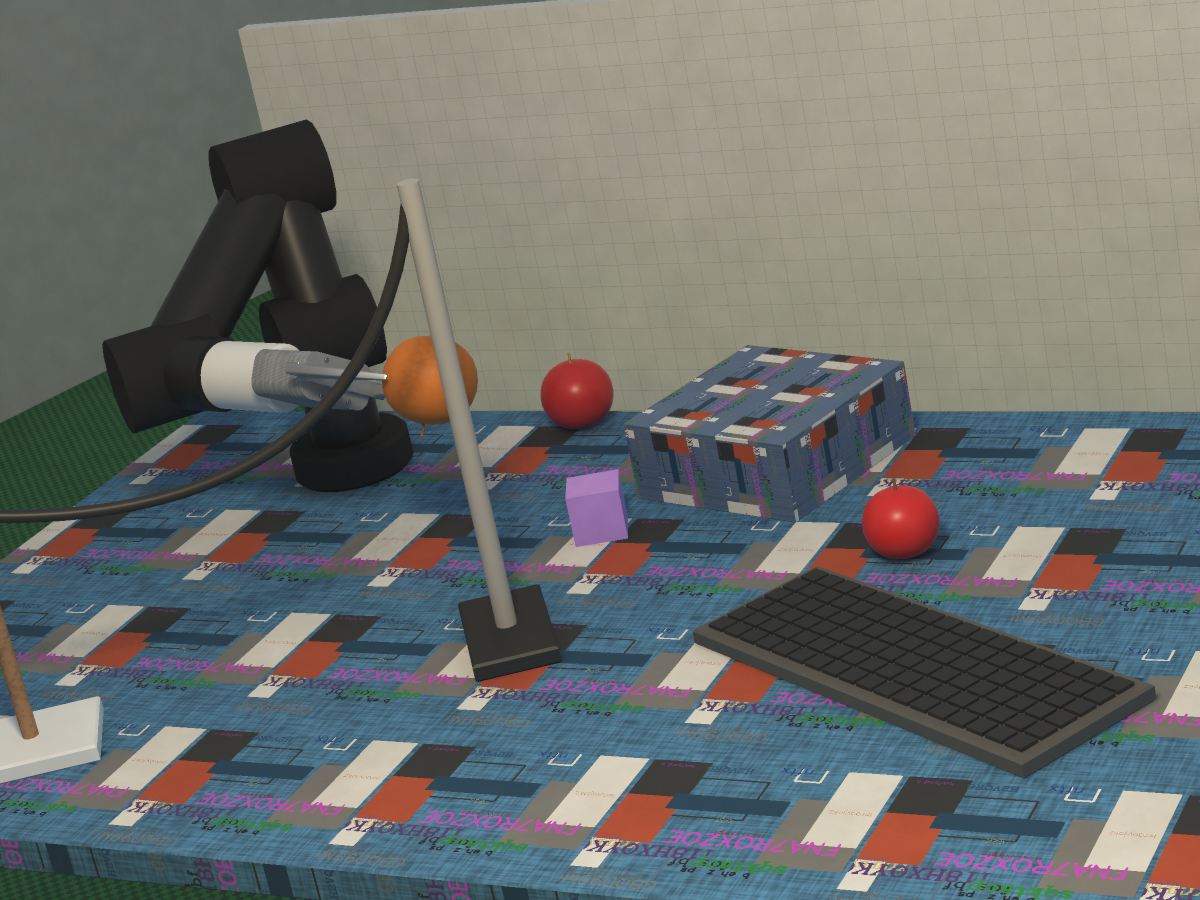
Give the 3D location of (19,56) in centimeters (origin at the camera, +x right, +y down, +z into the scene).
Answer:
(-109.2, -74.0, 510.4)

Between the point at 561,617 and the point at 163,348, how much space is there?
1.530ft

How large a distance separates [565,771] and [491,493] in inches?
21.59

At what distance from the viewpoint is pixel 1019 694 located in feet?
6.247

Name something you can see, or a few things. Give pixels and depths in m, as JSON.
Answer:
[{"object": "keyboard", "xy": [926, 669], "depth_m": 1.958}, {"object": "block", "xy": [596, 508], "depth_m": 2.303}]

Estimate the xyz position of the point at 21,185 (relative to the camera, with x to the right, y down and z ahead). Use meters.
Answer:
(-1.097, -0.501, 5.143)

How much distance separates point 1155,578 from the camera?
2.060m

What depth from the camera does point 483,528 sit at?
2127 millimetres

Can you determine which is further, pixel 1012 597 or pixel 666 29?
pixel 666 29

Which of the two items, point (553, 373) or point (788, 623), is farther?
point (553, 373)

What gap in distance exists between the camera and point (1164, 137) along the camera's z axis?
2.496 m

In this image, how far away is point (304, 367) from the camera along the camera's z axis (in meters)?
2.242

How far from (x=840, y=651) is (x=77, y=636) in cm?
71.2

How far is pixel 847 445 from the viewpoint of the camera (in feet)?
7.617

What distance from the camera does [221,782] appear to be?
204.0 centimetres

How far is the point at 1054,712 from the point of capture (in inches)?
73.61

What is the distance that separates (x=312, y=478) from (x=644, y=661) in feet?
1.824

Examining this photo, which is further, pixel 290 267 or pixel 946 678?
pixel 290 267
